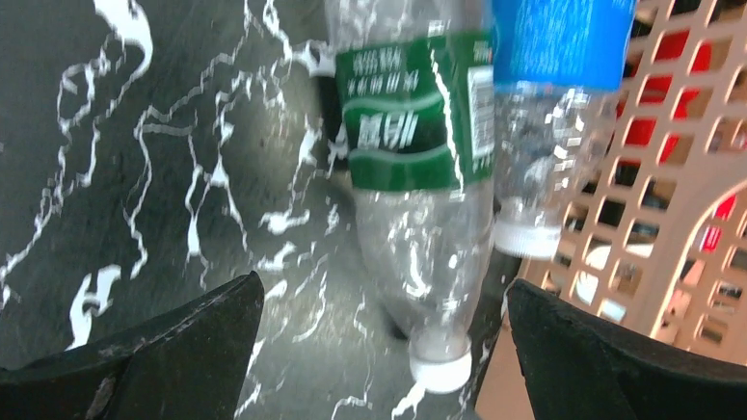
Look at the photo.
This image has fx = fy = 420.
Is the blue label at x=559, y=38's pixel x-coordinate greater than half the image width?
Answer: yes
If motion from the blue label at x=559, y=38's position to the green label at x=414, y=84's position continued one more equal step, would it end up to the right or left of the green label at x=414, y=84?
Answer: left
